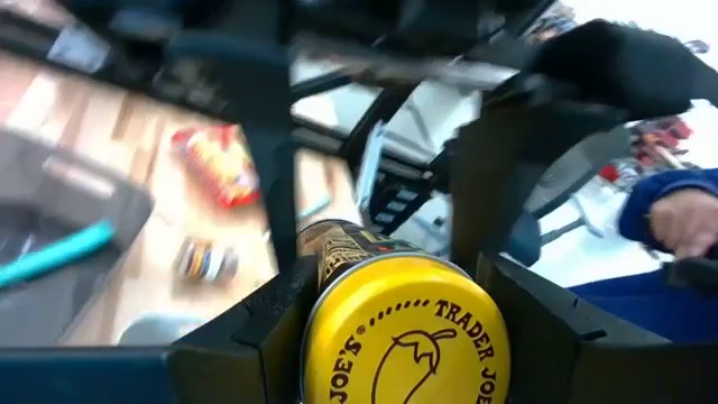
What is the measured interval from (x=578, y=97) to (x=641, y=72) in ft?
0.063

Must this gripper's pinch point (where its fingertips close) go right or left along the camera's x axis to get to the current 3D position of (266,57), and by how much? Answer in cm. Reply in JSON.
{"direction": "left", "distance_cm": 3.4}

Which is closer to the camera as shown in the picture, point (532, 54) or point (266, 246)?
point (532, 54)

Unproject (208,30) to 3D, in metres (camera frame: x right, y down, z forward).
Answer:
(-0.040, -0.045, 0.093)

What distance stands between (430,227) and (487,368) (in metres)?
2.049

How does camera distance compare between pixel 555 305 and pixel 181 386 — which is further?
pixel 555 305

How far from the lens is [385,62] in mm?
117

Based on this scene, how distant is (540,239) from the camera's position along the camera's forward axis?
5.969ft

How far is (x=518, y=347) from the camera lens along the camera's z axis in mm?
79

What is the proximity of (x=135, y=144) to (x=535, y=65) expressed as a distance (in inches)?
18.66

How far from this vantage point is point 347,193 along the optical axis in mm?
640

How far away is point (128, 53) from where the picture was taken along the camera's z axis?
0.389 ft

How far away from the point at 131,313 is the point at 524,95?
370 millimetres

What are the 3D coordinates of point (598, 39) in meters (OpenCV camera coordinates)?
(0.073, -0.051, 0.111)

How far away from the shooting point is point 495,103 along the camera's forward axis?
131mm

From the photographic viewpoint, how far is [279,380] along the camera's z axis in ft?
0.237

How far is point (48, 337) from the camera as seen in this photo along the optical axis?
29.2cm

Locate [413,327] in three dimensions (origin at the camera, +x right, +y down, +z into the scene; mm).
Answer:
(11, 25, 75)

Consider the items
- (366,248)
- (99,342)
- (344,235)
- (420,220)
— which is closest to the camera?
(366,248)

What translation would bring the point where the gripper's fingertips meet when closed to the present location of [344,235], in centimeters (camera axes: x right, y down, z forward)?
(-1.6, -0.9, 1.9)

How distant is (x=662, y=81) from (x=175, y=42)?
140 millimetres

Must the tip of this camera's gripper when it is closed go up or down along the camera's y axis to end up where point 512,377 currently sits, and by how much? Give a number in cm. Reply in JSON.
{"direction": "down", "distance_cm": 2.0}

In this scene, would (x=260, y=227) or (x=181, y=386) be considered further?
(x=260, y=227)

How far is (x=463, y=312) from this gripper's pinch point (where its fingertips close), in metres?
0.034

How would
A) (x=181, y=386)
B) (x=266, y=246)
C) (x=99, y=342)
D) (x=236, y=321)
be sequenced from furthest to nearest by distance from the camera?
1. (x=266, y=246)
2. (x=99, y=342)
3. (x=236, y=321)
4. (x=181, y=386)

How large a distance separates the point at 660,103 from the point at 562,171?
1938 mm

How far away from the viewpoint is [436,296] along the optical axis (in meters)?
0.075
